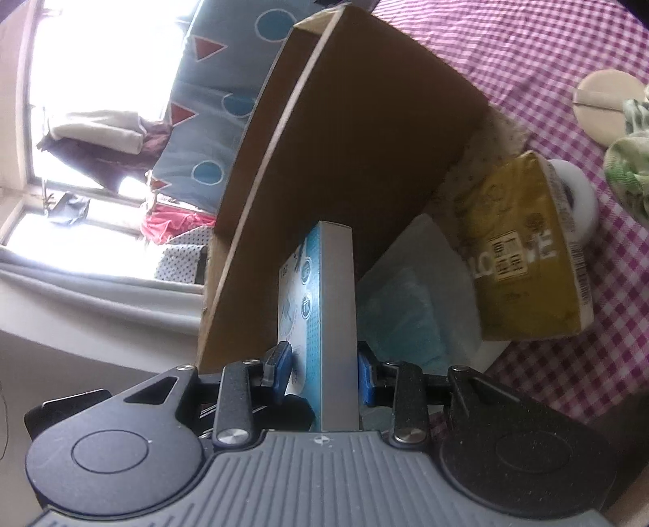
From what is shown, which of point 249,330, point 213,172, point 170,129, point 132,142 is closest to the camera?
point 249,330

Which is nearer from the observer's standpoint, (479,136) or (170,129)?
(479,136)

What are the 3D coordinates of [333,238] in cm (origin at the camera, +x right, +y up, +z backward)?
(0.5, 1.7, -13.7)

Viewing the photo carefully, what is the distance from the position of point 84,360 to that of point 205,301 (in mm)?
1012

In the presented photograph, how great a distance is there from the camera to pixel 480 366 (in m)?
0.130

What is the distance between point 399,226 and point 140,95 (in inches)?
80.57

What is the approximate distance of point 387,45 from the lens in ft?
0.383

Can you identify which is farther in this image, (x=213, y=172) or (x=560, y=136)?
(x=213, y=172)

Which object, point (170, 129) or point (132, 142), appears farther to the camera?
point (170, 129)

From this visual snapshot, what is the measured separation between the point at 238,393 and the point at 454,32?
0.974ft

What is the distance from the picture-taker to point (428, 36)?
0.689 ft

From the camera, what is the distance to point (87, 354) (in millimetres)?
919

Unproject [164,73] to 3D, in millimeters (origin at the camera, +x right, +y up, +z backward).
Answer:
(-972, 1241, -1358)

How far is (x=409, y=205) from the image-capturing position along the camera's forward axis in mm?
195

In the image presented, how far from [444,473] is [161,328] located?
131.1 cm

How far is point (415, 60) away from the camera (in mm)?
124

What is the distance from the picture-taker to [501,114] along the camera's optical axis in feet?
0.467

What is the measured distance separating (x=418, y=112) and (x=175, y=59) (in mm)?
1922

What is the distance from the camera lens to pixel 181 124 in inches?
58.38

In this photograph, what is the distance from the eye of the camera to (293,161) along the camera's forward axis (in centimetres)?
15.8

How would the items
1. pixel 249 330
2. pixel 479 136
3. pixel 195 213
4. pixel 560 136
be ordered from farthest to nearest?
pixel 195 213 > pixel 249 330 > pixel 479 136 > pixel 560 136

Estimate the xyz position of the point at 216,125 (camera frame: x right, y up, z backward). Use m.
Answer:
(-0.619, 0.877, -1.531)

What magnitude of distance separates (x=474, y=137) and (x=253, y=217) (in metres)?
0.149
